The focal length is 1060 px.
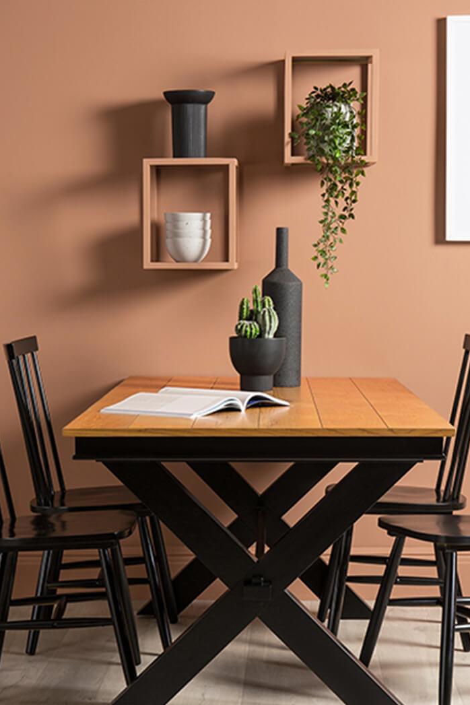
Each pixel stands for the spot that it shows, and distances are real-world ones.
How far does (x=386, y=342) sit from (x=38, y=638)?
5.06ft

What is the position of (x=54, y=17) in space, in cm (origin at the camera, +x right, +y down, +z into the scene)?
(-62, -114, 372)

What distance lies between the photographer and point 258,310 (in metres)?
3.02

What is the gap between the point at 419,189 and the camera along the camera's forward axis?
12.2 feet

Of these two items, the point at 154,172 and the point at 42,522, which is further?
the point at 154,172

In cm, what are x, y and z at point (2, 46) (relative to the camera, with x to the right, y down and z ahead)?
(-80, -105, 373)

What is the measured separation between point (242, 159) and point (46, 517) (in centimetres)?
143

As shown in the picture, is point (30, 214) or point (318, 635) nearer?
point (318, 635)

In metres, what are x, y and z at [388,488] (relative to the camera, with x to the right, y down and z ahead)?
(0.38, 0.34, 2.61)

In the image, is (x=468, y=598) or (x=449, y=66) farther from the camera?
(x=449, y=66)

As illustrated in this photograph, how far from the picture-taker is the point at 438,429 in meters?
2.49

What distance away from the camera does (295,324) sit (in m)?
3.33

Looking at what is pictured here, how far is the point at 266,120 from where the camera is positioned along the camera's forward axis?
3.71m

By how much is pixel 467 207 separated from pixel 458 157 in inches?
6.8

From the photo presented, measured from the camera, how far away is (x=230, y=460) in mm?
2516

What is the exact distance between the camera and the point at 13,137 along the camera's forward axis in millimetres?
3746

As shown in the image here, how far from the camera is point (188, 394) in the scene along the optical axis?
3.00m

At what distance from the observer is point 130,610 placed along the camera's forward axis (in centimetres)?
309

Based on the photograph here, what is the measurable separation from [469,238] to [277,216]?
0.67m

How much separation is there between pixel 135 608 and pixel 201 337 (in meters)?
0.97

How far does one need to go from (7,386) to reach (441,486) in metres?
1.56
